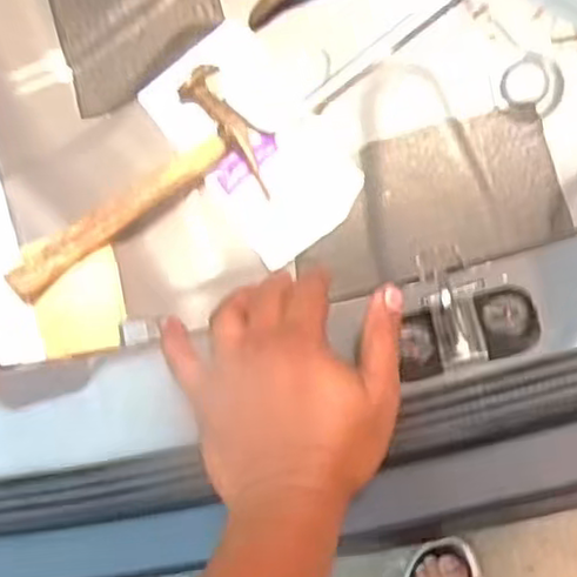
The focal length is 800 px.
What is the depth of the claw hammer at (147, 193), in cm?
66.5
